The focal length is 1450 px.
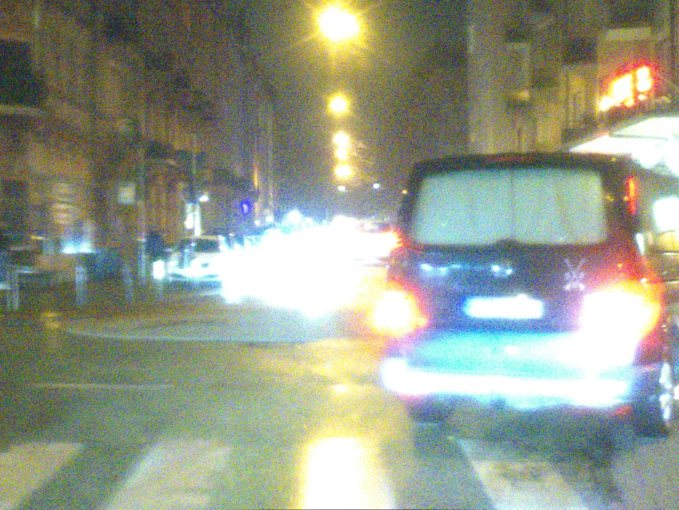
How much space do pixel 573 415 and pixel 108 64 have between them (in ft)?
131

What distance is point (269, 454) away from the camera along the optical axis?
30.9 feet

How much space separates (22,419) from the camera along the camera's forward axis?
11103mm

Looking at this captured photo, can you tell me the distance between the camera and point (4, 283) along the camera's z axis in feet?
120

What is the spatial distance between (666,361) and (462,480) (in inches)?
61.8

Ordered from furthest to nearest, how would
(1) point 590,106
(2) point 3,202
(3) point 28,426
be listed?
(1) point 590,106
(2) point 3,202
(3) point 28,426

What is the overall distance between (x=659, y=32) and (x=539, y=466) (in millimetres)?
29437

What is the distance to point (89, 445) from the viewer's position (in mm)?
9812

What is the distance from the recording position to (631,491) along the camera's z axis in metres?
8.33

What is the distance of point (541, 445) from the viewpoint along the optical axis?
370 inches

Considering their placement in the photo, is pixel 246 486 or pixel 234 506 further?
pixel 246 486

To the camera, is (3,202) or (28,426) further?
(3,202)

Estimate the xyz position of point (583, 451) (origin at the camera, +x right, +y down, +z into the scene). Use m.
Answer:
(1.56, 1.25, 9.30)

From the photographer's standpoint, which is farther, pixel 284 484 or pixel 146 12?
pixel 146 12

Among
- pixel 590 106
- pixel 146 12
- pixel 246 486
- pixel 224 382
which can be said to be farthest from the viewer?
pixel 146 12

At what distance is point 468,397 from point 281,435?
5.02 feet

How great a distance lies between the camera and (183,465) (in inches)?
360

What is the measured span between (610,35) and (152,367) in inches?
1267

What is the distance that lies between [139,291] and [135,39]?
1840 centimetres

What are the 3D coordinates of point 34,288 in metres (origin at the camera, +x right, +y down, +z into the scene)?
(-7.59, 0.83, 36.18)

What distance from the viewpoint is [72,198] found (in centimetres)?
4078

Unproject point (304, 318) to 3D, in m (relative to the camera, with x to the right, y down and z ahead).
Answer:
(-0.50, 0.89, 20.58)

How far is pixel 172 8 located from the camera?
65.1 m
